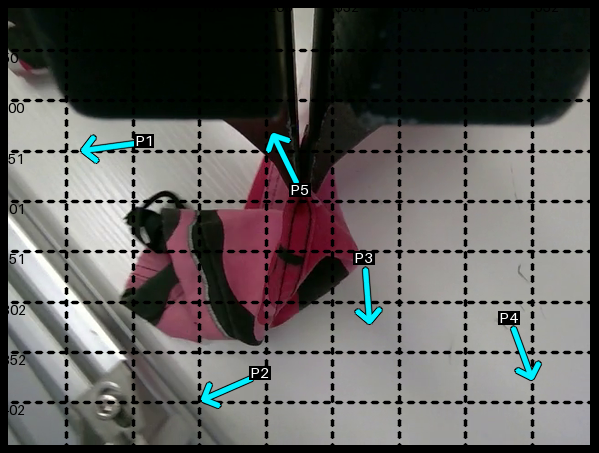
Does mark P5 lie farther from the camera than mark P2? no
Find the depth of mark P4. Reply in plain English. Looking through the camera, mark P4 is about 25.4 cm away.
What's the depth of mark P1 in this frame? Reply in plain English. The distance between the lens and mark P1 is 25.1 cm.
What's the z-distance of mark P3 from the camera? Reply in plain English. The distance between the camera and mark P3 comes out to 25.0 cm.
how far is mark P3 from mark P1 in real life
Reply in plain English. The vector from mark P1 to mark P3 has a length of 23.7 cm.
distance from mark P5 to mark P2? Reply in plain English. The vector from mark P5 to mark P2 has a length of 20.4 cm.
